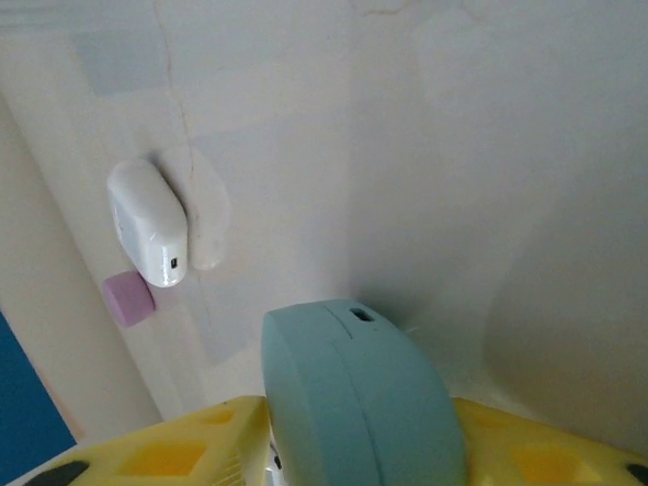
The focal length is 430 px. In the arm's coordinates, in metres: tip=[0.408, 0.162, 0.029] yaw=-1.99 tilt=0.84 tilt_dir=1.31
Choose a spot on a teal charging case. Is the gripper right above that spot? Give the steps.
Teal charging case: pixel (362, 411)
Where the gripper would land: (354, 417)
Gap right in the picture ≈ 0.014 m
Gap up in the picture ≈ 0.025 m
Picture right, in the arm's axes = (cos(yaw), sin(yaw)) = (cos(-1.99), sin(-1.99)) = (-0.407, -0.913)
Picture up, in the arm's axes = (-sin(yaw), cos(yaw)) = (0.913, -0.407)
Move = gap right * picture right + gap up * picture up = 0.014 * (-0.407, -0.913) + 0.025 * (0.913, -0.407) = (0.017, -0.023) m
Goal = tip + move = (0.408, 0.162) + (0.017, -0.023) = (0.425, 0.139) m
Distance to move = sqrt(0.017^2 + (-0.023)^2) = 0.029 m
Lined up (within 0.02 m)? 0.029 >= 0.02, so no
